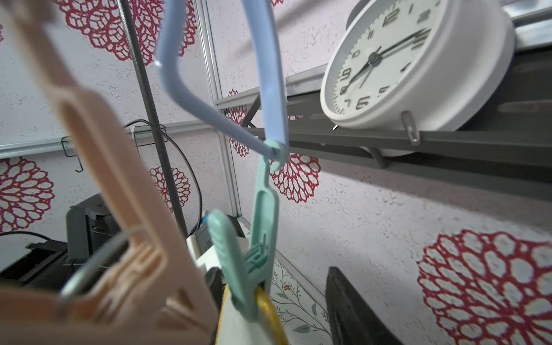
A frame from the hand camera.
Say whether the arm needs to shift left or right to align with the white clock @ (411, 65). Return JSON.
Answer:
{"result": "right"}
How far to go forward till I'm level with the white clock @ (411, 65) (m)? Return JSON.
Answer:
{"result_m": 0.054}
